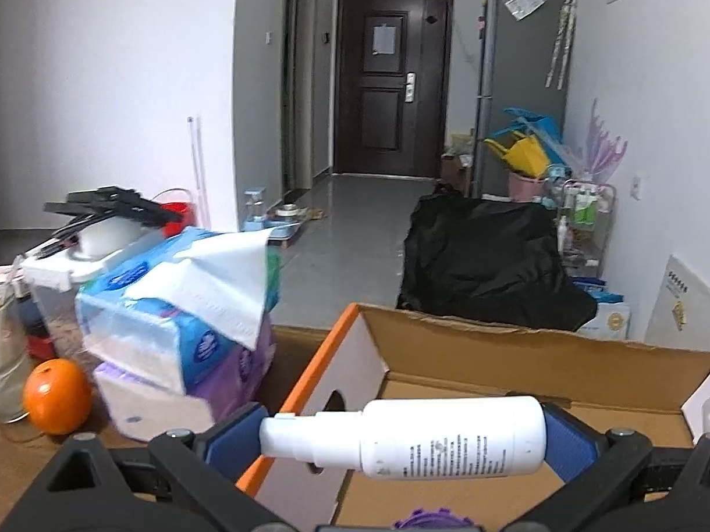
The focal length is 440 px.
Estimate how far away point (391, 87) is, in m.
4.03
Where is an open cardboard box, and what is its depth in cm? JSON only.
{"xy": [521, 361], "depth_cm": 34.0}
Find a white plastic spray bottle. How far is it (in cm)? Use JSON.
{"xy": [434, 439], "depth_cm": 12.5}
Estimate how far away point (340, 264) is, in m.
2.44
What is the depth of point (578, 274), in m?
1.83
